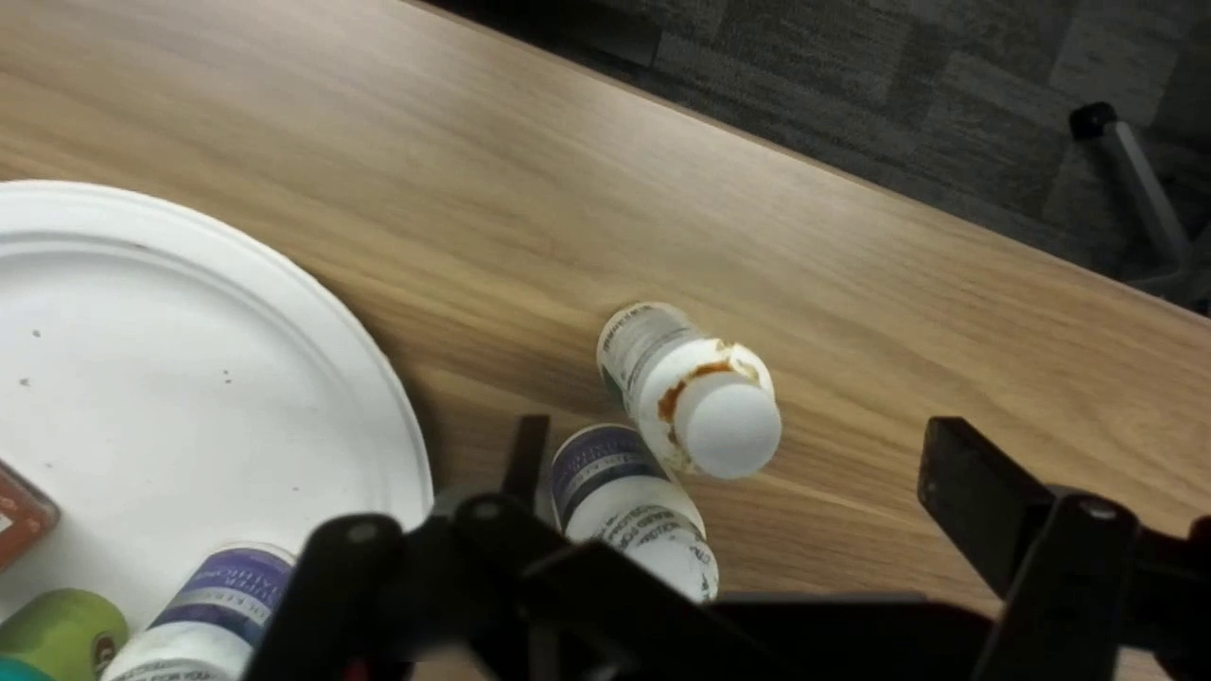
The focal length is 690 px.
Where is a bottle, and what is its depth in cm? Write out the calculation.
Position in the image: (687, 381)
Opposite edges: (654, 452), (718, 338)
Size in the image = sqrt((718 - 654)**2 + (452 - 338)**2) = 131 px
Physical size ~ 3.9 cm
Depth = focal length * physical size / size in the image = 690 * 3.9 / 131 = 20.5 cm
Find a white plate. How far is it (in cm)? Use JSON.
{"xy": [208, 419], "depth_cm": 24.9}
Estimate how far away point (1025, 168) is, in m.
1.457
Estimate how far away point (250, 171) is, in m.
0.238
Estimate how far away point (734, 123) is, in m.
1.344
